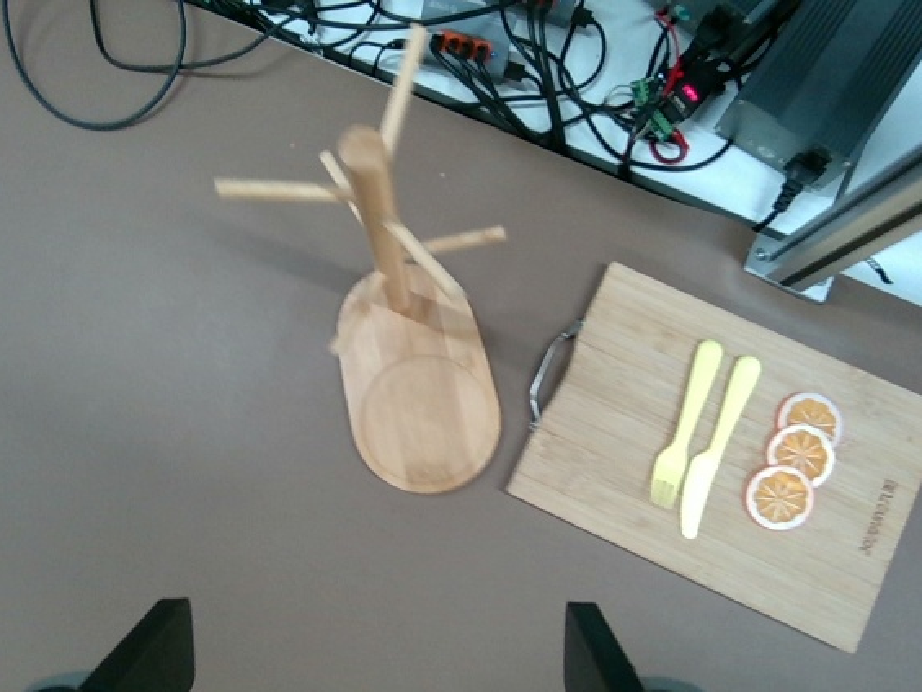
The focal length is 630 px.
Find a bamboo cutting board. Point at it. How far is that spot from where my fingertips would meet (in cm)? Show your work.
Where the fingertips would meet: at (378, 638), depth ≈ 16.4 cm
Bamboo cutting board: at (813, 578), depth ≈ 54.9 cm
Forward = object depth − fingertip depth = 54.9 − 16.4 = 38.5 cm
Right of the fingertips ≈ 35.6 cm
Down from the fingertips ≈ 9.5 cm
Total distance = √(forward² + right² + down²) = √(38.5² + 35.6² + 9.5²) = 53.3 cm
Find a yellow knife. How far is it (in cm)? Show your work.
Position in the image: (700, 474)
Edge pixels: (680, 532), (750, 356)
Size in pixels = √((750 − 680)² + (532 − 356)²) = 189 px
True size ≈ 17.0 cm
Depth = focal length × true size / size in pixels = 630 × 17.0 / 189 = 56.7 cm
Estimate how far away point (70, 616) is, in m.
0.58
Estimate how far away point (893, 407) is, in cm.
56.4
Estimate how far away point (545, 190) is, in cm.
61.9
